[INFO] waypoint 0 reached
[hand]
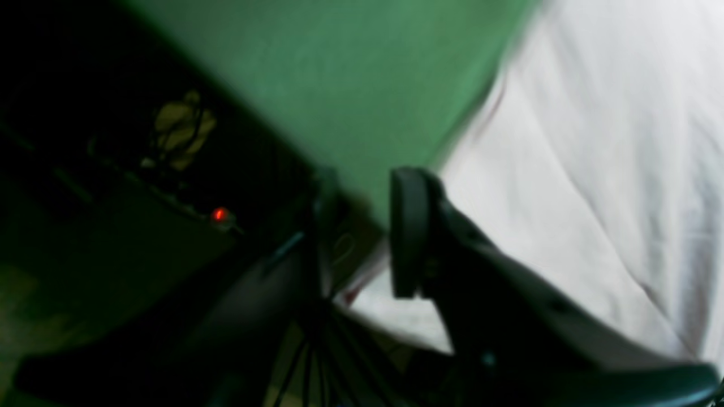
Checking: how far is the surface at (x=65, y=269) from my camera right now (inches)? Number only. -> 26.2
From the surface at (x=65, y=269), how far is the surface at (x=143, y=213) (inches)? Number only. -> 7.7
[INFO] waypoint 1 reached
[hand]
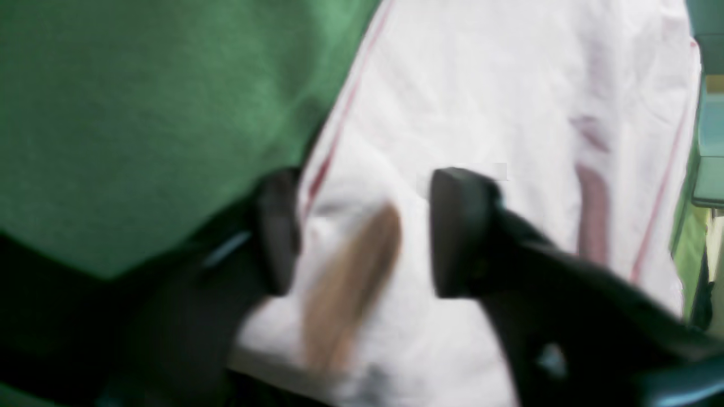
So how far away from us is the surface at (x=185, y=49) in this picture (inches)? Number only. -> 3.2
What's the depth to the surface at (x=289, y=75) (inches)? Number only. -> 3.9
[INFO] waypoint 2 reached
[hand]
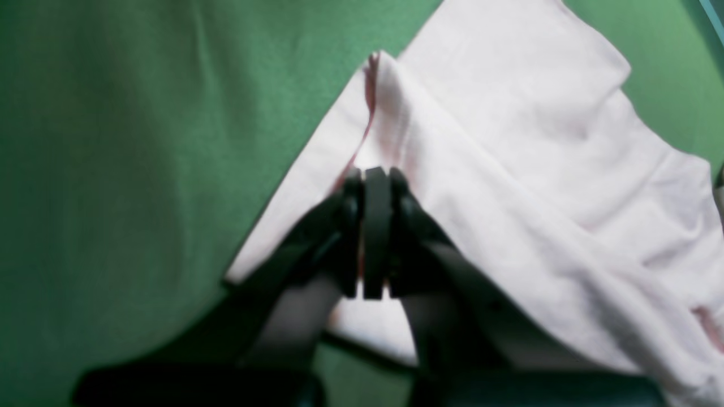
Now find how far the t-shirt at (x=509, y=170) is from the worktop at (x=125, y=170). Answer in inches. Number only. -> 8.0
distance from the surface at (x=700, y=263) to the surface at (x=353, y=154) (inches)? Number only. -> 13.1
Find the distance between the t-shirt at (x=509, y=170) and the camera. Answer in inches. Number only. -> 7.8
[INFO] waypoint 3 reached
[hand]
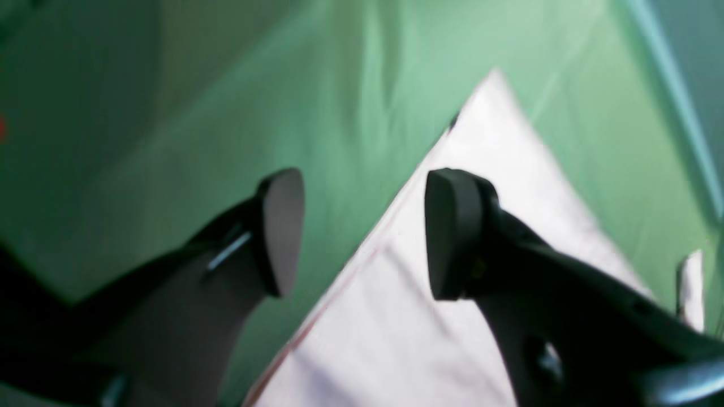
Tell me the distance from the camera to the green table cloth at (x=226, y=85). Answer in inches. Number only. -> 8.6
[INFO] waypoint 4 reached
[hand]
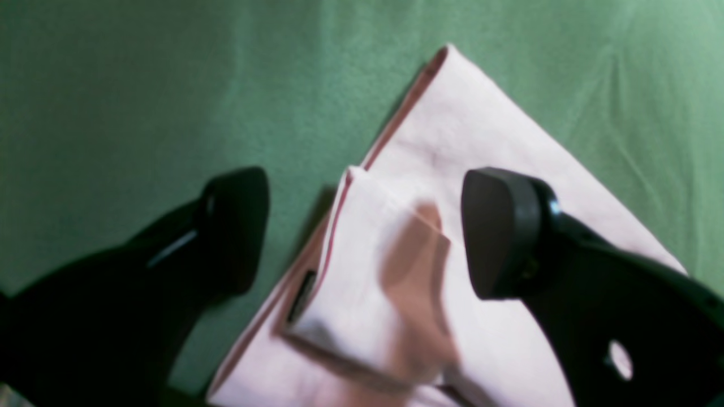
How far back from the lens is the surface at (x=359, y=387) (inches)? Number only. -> 5.1
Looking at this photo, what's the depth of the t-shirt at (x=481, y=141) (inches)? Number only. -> 5.5
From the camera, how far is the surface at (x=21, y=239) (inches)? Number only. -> 3.8
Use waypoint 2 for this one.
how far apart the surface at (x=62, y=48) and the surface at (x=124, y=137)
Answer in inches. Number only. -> 1.6
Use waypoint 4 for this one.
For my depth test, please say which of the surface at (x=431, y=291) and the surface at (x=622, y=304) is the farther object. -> surface at (x=431, y=291)
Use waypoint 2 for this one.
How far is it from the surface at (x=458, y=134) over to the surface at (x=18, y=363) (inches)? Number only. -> 8.6
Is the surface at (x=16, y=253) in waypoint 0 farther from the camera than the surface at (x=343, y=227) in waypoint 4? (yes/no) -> Yes
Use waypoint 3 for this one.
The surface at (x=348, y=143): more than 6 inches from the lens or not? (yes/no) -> Yes
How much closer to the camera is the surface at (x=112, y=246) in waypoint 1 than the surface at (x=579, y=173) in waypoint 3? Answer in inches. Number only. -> 11.7
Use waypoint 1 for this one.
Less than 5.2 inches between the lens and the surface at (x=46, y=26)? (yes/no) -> Yes
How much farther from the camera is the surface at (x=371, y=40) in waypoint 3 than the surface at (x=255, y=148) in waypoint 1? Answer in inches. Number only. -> 6.7
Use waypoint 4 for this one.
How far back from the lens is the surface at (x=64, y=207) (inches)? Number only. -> 3.9
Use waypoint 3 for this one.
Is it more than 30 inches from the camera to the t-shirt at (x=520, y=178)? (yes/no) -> No
